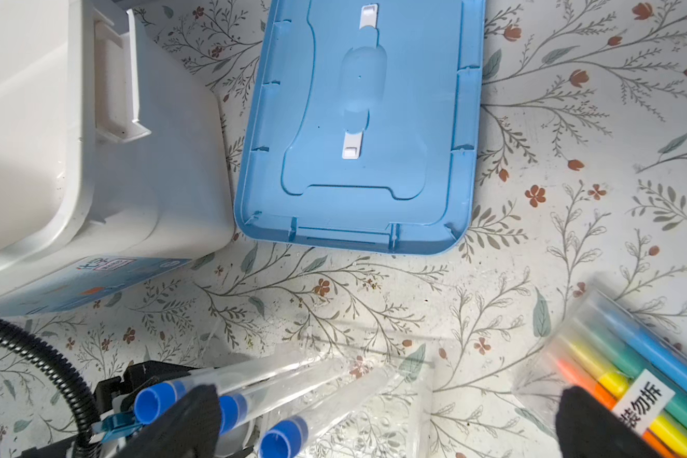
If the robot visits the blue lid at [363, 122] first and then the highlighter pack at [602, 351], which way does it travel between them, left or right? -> right
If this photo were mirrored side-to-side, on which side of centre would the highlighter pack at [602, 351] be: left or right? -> left
